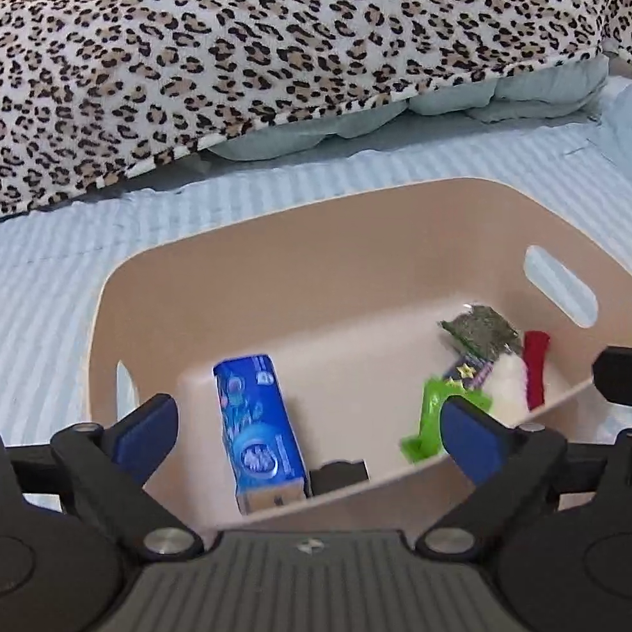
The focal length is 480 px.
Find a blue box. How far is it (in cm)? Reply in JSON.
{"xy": [256, 427], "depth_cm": 24.1}
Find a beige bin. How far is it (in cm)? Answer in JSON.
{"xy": [373, 203], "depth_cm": 33.5}
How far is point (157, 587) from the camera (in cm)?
5.0
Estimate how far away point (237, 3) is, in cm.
49.6
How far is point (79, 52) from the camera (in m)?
0.503
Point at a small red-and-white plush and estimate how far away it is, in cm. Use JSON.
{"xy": [522, 375], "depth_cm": 27.9}
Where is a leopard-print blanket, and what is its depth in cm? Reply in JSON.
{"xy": [278, 31], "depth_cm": 51.9}
